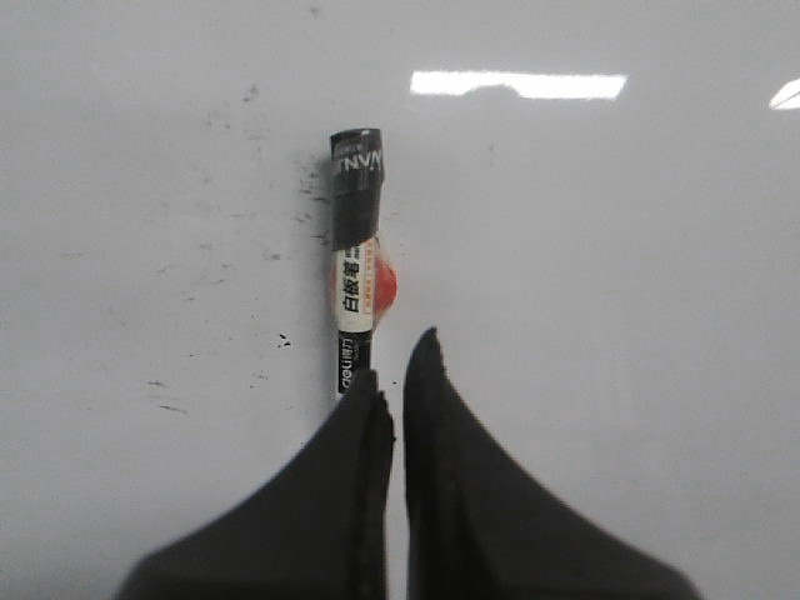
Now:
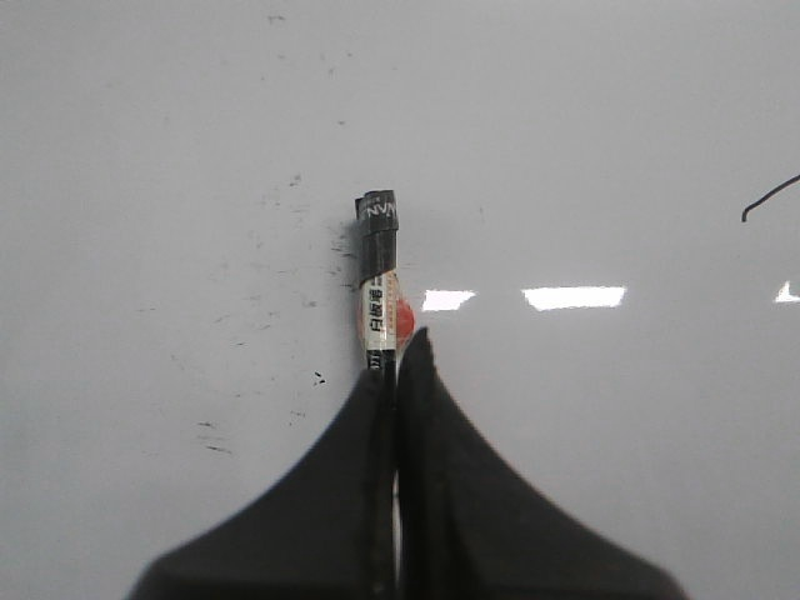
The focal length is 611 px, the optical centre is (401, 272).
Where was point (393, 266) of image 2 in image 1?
[374, 231]
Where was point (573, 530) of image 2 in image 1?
on the gripper
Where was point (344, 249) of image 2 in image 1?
[315, 191]
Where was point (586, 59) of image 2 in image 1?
out of view
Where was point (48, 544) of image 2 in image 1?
out of view
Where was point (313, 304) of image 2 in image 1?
[276, 257]
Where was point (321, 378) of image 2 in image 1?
[286, 340]
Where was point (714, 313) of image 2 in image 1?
[747, 286]
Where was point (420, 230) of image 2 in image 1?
[412, 171]
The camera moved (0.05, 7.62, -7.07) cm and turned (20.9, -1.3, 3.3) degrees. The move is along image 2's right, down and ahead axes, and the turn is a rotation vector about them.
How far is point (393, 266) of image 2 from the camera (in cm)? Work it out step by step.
Match in image 1: (374, 231)
Lens distortion: small
Without the rotation = (374, 231) rotated by (-20.9, 1.3, -3.3) degrees = (391, 461)
Disparity in y = 461 - 266 = 195 px
Pixels from centre = 461 - 272 = 189 px
Depth = (focal length · move down - pixels from centre · move ahead) / disparity = (611 · 7.62 - 189 · (-7.07)) / 195 = (4655.82 - (-1336.23)) / 195 = 5992.05 / 195 = 30.7 cm
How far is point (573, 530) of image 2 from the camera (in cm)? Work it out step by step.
Match in image 1: it moves with the camera, so can't triangulate
Depth ≈ 6.7 cm
